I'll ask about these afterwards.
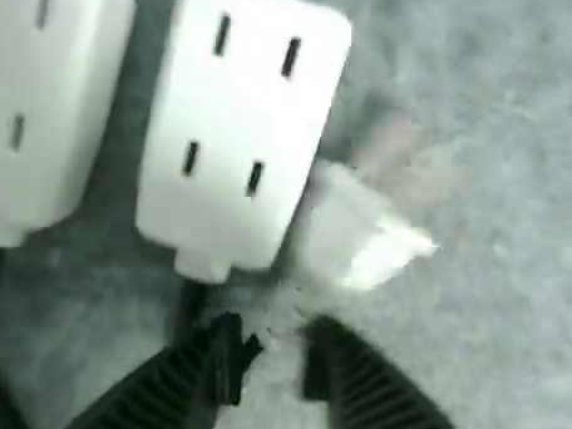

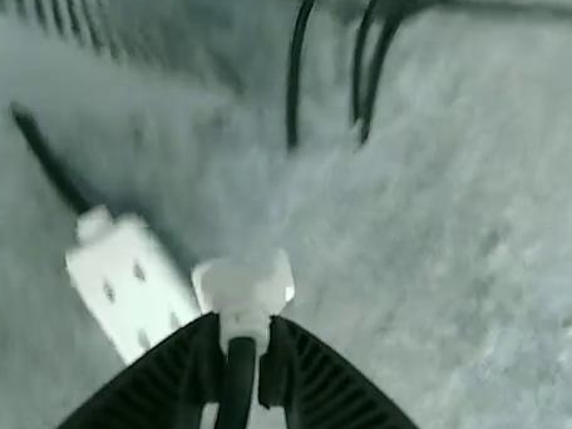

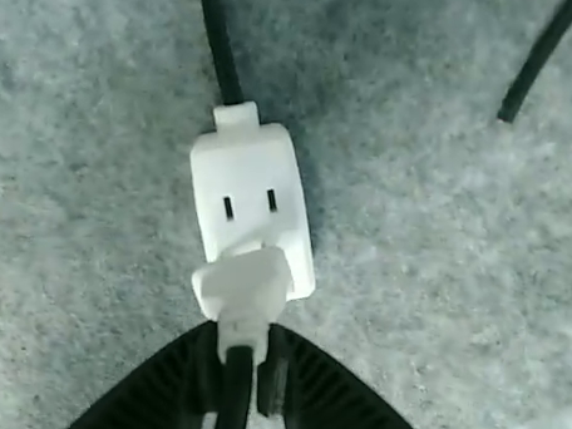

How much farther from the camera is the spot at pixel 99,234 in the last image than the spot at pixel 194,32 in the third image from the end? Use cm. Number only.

6.8

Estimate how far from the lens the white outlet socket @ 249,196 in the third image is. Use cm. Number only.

14.8

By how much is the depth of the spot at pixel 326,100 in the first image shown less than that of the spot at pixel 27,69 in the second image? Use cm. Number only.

10.2

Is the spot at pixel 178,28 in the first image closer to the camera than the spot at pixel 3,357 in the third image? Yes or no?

yes

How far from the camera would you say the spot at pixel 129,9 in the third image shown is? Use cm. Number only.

15.0

